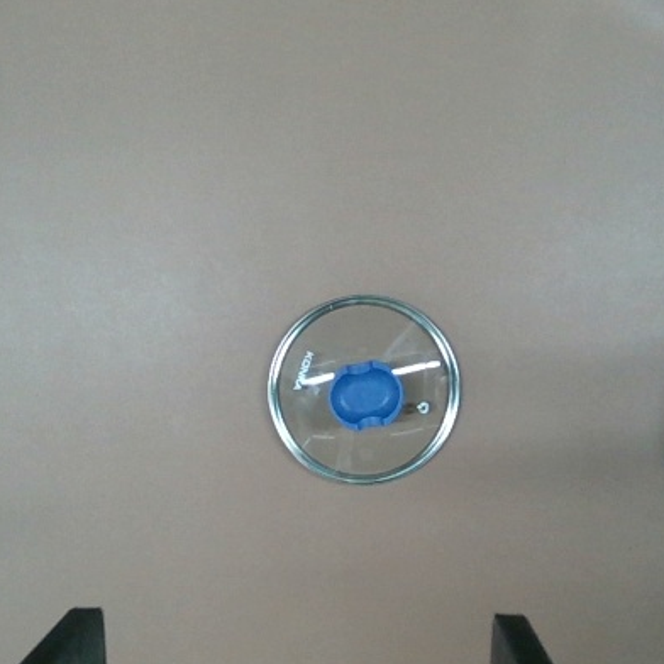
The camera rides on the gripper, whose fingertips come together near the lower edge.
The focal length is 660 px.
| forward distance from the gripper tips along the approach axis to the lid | 0.392 meters |
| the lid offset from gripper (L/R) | 0.029 meters right |
